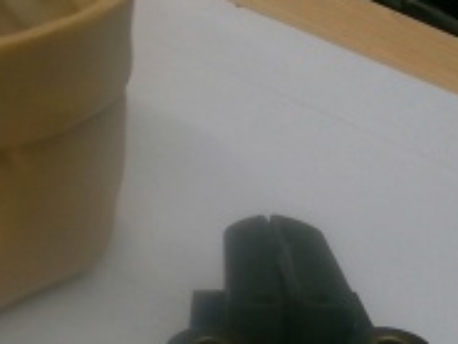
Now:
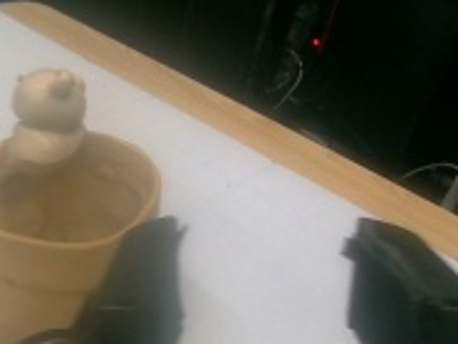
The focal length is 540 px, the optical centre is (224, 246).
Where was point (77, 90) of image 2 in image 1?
out of view
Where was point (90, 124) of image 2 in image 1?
out of view
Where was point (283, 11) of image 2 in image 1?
out of view
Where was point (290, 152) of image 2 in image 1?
out of view
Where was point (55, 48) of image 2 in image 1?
out of view
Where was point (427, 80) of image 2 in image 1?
out of view
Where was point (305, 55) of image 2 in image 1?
out of view
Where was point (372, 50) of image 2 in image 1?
out of view
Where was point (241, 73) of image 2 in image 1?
out of view
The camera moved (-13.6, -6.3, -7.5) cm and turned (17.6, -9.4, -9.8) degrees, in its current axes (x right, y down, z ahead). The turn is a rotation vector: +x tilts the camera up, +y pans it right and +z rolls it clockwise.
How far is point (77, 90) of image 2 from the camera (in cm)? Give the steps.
In image 1: out of view, so can't triangulate
Depth ~ 20.0 cm
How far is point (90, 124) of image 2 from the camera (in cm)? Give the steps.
In image 1: out of view, so can't triangulate
Depth ~ 38.2 cm
